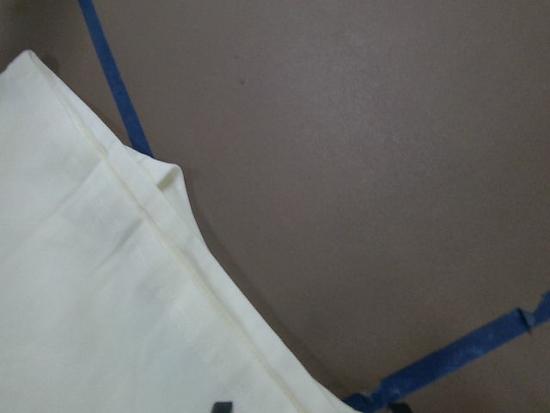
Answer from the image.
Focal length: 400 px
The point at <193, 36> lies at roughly 0.268 m from the camera.
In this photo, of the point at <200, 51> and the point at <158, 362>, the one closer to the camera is the point at <158, 362>.
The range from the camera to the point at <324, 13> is 0.251 m.
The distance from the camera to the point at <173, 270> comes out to 0.214 m.
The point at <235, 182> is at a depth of 0.224 m.
